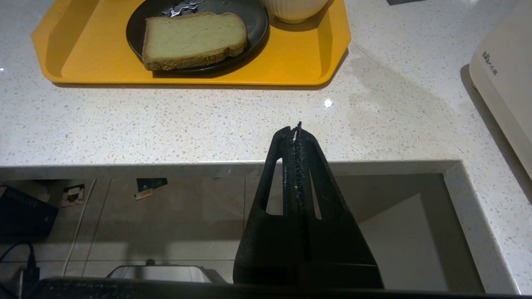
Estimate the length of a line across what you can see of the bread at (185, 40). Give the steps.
True span: about 13.6 cm
Endpoints: (143, 45), (246, 35)
Span in the image = sqrt((246 - 143)^2 + (45 - 35)^2) = 103 px
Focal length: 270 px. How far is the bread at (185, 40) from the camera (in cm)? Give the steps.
Depth = focal length * true span / span in the image = 270 * 13.6 / 103 = 35.7 cm
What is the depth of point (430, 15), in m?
0.441
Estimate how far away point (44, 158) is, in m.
0.305
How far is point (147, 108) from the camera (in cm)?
34.1
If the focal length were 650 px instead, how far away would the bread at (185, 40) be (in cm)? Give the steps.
Depth = focal length * true span / span in the image = 650 * 13.6 / 103 = 85.8 cm
